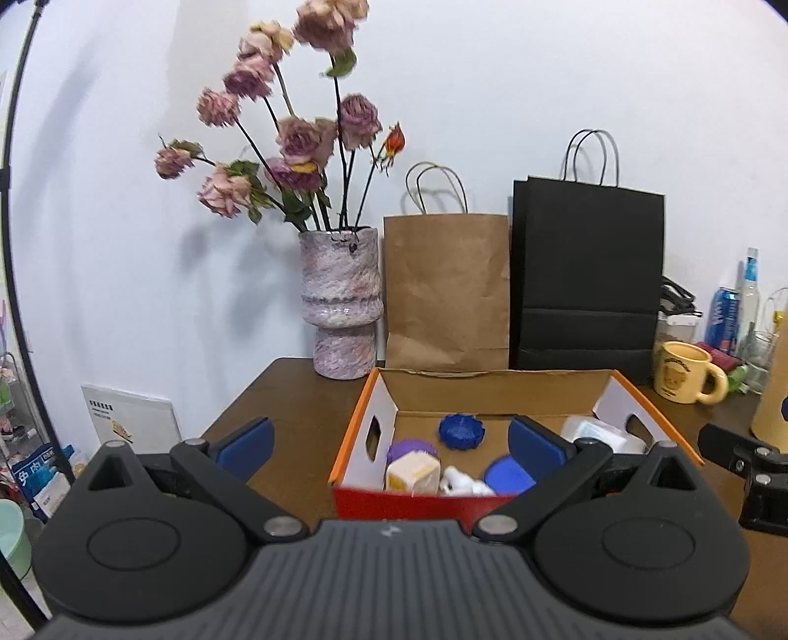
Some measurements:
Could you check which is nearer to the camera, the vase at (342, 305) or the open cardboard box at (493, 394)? The open cardboard box.
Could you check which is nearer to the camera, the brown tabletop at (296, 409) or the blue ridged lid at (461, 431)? The blue ridged lid.
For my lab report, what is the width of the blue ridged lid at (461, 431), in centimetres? 5.7 centimetres.
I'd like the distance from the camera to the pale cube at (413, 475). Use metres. 0.312 metres.
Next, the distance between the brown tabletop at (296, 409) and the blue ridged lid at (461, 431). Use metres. 0.242 metres.
